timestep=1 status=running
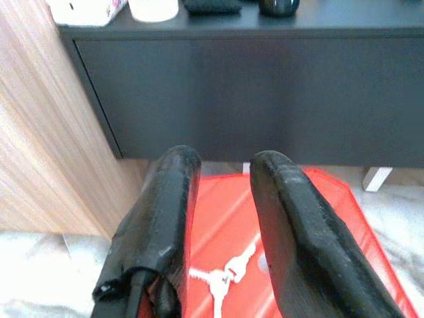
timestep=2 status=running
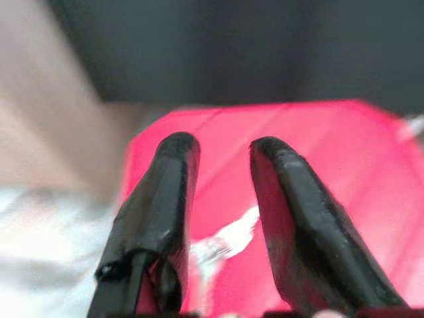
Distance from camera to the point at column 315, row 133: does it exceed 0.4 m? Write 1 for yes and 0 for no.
0
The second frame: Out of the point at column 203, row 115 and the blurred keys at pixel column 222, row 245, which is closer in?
blurred keys at pixel column 222, row 245
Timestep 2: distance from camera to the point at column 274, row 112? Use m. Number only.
0.274
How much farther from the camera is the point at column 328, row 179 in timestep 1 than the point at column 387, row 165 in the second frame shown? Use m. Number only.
0.133
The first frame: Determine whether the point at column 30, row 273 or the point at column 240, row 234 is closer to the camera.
point at column 240, row 234
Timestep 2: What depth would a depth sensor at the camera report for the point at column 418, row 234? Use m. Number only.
0.190
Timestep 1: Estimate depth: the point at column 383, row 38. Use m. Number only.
0.434
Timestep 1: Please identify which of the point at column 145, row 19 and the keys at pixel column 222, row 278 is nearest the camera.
keys at pixel column 222, row 278
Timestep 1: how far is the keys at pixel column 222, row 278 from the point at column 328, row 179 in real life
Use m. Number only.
0.194
